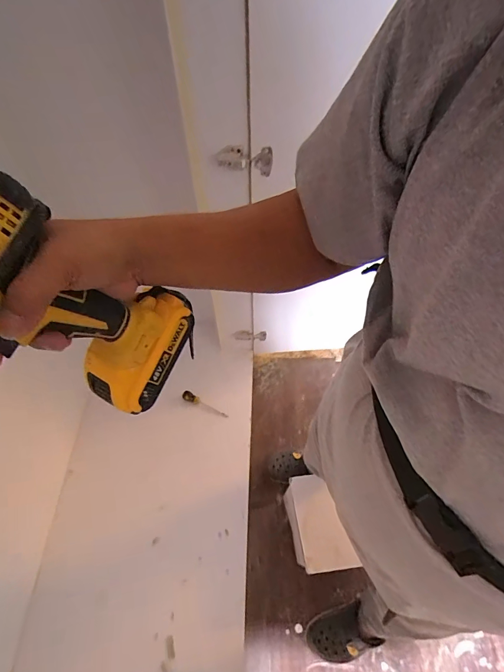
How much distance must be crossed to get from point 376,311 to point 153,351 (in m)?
0.204

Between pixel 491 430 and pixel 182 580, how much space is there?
40.80 inches

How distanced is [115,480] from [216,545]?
36.1cm

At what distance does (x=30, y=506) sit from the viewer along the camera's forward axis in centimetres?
103.5

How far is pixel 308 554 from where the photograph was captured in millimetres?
865

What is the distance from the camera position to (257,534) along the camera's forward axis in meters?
1.095

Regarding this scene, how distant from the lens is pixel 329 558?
2.834ft

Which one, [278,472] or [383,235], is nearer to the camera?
[383,235]

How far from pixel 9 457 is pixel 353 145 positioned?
117.0cm

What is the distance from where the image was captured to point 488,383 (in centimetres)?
20.3

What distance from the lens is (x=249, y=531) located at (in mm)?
1094

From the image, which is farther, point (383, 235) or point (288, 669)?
point (288, 669)

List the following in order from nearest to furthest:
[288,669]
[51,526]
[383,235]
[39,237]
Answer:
[39,237] → [383,235] → [288,669] → [51,526]

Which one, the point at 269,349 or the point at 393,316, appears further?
the point at 269,349

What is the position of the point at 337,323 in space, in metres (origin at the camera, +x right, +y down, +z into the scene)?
(0.317, -0.045, 1.360)

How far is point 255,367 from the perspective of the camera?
1.420 metres

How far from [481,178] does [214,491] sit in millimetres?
1130

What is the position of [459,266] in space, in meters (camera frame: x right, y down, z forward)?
(0.112, -0.038, 0.197)

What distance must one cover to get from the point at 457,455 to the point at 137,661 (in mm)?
1105

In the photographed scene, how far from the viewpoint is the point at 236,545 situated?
1056 mm

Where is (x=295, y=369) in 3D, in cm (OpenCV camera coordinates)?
(17.4, 13.4, 144.3)

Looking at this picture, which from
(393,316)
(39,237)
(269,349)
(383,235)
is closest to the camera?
(39,237)

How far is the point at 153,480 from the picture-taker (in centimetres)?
112.6
